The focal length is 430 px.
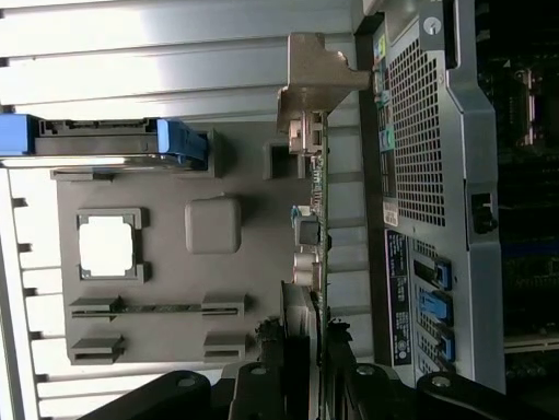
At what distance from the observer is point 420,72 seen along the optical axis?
25.4cm

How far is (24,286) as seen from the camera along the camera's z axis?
379 mm

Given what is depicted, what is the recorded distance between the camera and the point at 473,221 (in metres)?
0.21

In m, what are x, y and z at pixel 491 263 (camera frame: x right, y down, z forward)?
(0.105, 0.026, 0.211)

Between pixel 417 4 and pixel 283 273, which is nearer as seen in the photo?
pixel 417 4

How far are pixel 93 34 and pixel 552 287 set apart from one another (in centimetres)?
45.0

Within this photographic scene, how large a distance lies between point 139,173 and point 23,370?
210mm

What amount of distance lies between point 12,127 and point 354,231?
267 millimetres

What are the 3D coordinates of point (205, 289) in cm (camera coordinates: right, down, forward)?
(-6.5, 6.9, 37.5)

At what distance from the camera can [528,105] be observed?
35.2cm

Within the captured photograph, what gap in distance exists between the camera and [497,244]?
0.21 meters

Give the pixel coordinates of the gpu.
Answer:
(316, 220)

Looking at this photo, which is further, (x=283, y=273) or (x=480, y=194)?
(x=283, y=273)

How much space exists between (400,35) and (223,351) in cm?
27.8

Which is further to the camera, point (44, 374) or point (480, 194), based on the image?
point (44, 374)

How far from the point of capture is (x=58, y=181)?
0.37 metres

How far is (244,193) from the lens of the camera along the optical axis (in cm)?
37.1

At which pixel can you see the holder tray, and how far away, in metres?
(247, 176), 0.370 metres

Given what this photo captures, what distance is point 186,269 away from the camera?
0.37 metres
